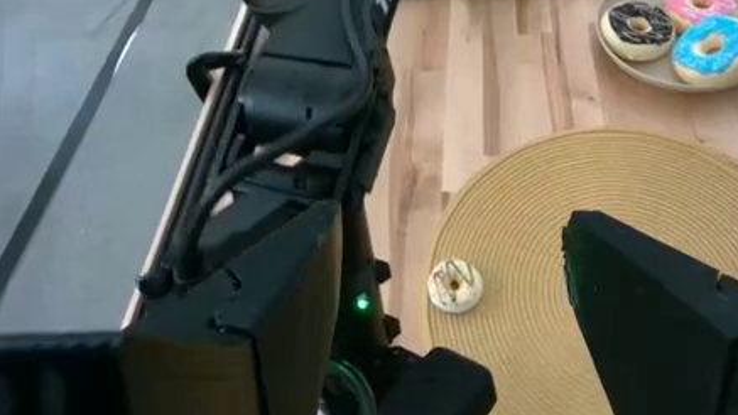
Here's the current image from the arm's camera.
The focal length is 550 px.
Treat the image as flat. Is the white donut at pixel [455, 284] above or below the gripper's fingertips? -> Below
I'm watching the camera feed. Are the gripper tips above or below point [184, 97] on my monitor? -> Below
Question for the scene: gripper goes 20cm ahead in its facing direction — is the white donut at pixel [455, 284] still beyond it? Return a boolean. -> True
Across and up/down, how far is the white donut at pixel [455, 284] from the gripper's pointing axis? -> 3.2cm right, 24.7cm down
